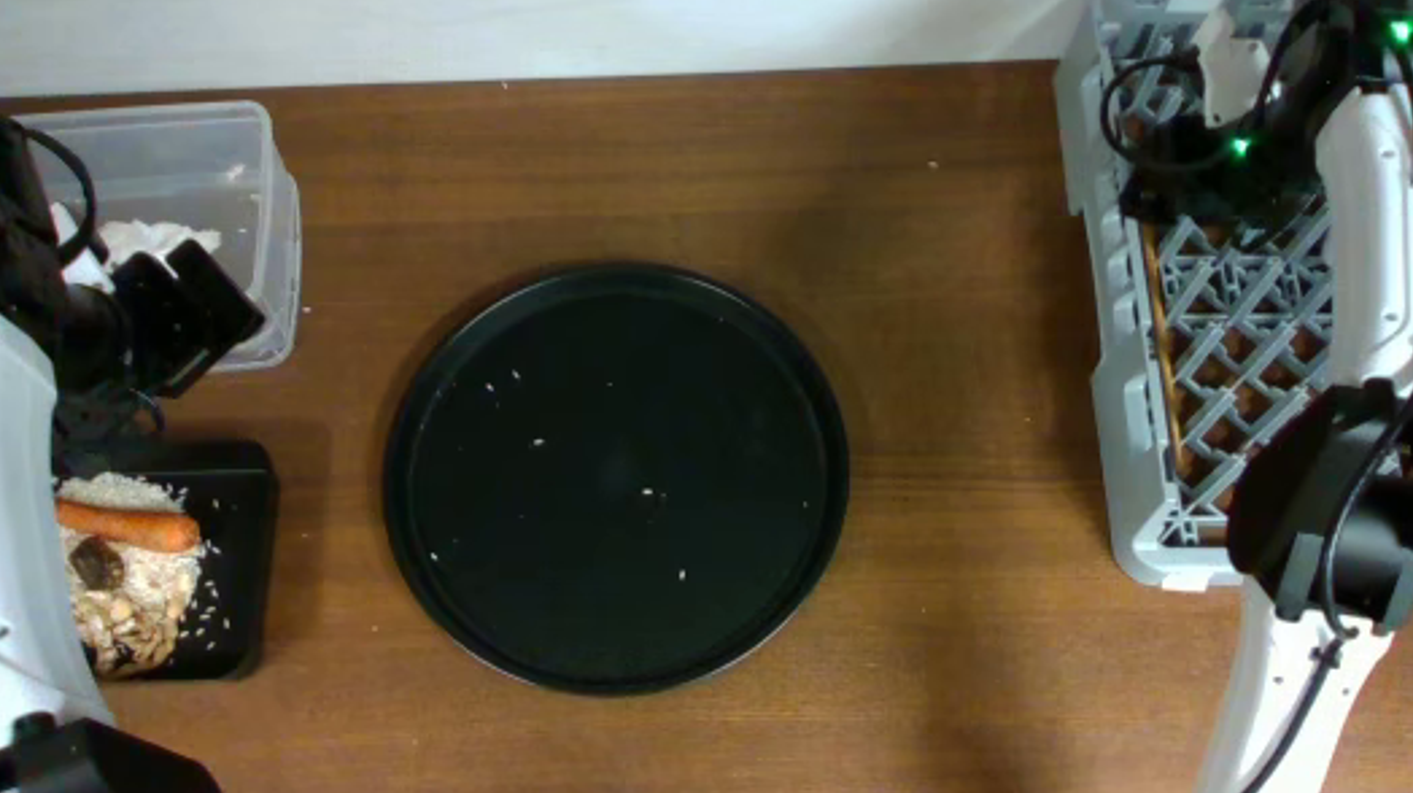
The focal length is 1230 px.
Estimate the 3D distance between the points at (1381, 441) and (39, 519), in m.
0.565
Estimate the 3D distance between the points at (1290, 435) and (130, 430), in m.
0.658
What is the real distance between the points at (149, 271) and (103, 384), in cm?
7.8
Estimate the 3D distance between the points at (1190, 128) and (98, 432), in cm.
69.1
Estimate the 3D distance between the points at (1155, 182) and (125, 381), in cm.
64.6
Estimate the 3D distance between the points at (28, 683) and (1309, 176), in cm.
72.1
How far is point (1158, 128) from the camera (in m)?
0.823
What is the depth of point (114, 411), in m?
0.672
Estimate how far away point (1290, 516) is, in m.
0.583
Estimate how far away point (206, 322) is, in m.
0.673
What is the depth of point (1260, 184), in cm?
77.4
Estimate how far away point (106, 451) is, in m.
0.709
